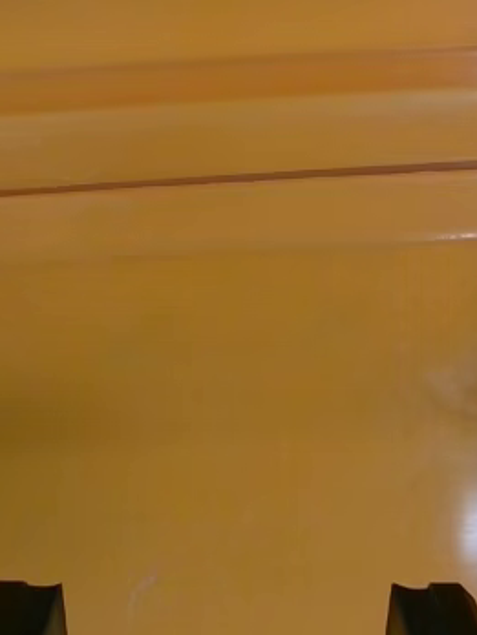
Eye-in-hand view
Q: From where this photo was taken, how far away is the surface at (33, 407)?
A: approx. 9 in
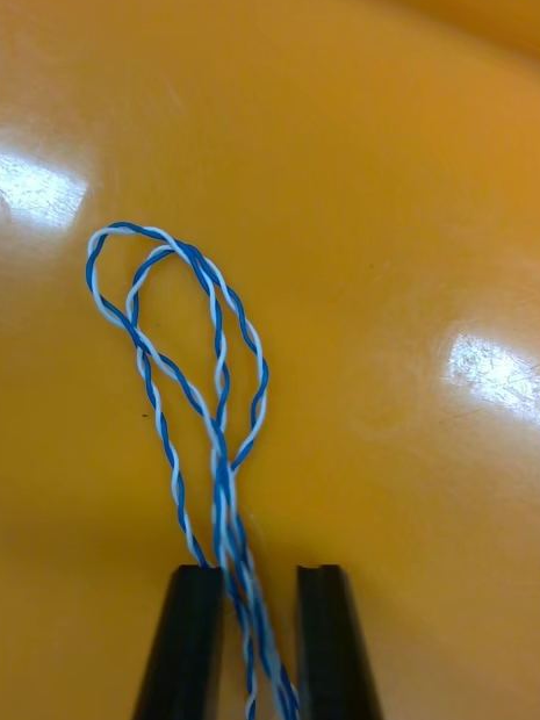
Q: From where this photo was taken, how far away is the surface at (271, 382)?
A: approx. 4 in
